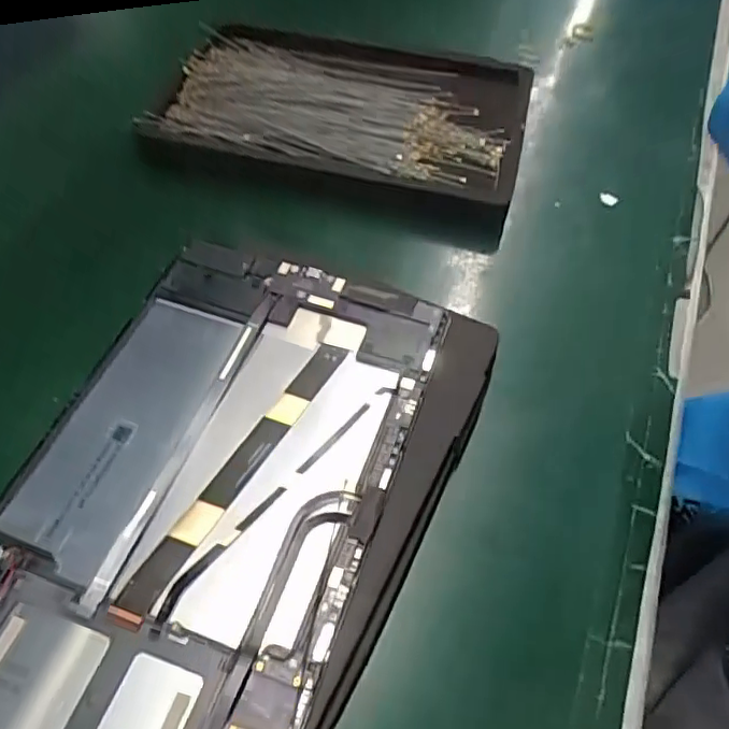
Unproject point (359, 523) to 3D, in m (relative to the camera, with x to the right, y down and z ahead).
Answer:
(-0.002, 0.065, 0.259)

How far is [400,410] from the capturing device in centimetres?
29.0

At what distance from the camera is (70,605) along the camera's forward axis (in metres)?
0.240

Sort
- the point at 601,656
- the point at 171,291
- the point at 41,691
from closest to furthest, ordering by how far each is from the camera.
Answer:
the point at 41,691, the point at 601,656, the point at 171,291

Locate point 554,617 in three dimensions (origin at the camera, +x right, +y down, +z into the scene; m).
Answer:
(0.081, 0.108, 0.269)

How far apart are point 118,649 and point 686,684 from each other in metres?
0.238

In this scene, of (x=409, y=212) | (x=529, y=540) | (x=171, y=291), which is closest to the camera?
(x=529, y=540)

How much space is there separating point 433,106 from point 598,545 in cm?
31.6

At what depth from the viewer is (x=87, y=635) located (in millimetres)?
234

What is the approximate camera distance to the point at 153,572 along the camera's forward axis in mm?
249

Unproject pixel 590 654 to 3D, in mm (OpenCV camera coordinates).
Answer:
(92, 118, 259)

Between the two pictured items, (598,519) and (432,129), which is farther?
(432,129)

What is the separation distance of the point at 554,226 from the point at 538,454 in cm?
16.5

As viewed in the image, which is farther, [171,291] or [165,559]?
[171,291]

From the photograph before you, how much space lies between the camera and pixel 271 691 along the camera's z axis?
0.224 metres

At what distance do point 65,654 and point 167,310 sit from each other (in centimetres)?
16.1

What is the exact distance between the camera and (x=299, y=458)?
0.904 ft

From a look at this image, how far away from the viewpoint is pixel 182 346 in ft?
1.019

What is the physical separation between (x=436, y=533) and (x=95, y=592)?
14.5cm

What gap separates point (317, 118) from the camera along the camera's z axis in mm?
416

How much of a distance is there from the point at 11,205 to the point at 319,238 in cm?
29.6

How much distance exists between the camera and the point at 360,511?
26.2cm

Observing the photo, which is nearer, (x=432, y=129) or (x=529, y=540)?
(x=529, y=540)
